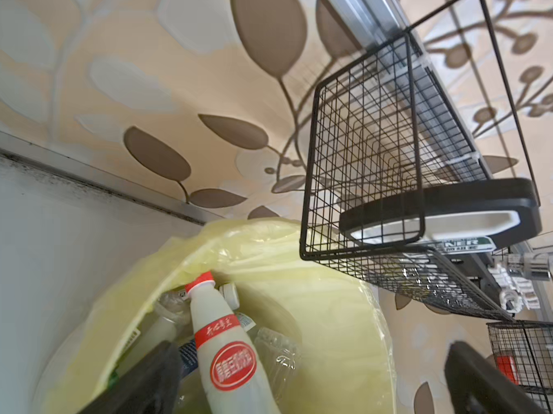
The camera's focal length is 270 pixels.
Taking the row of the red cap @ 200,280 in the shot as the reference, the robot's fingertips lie below it.
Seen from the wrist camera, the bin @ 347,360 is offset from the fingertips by 4 cm right.
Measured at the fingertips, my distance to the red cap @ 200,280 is 20 cm.
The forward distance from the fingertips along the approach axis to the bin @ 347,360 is 14 cm.
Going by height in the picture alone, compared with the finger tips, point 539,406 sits lower.
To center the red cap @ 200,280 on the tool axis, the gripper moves 11 cm left and 9 cm down.
